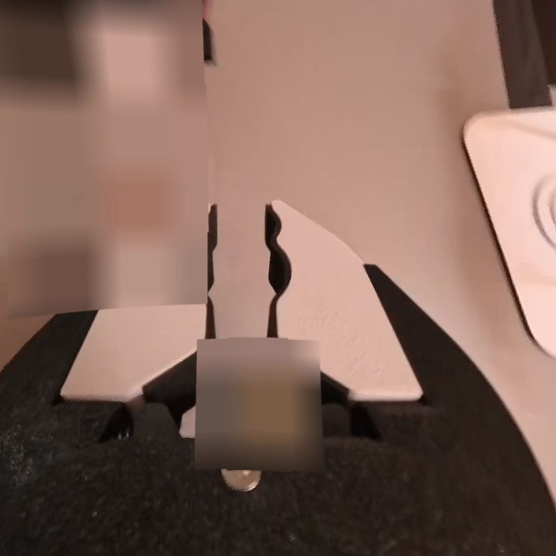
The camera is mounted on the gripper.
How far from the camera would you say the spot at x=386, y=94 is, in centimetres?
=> 32.6 centimetres
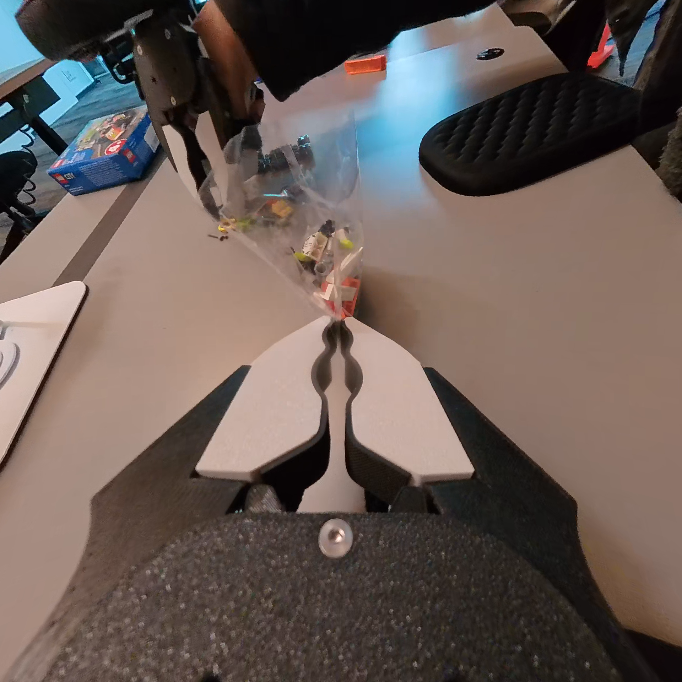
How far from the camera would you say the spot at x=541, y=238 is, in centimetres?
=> 22.1 centimetres
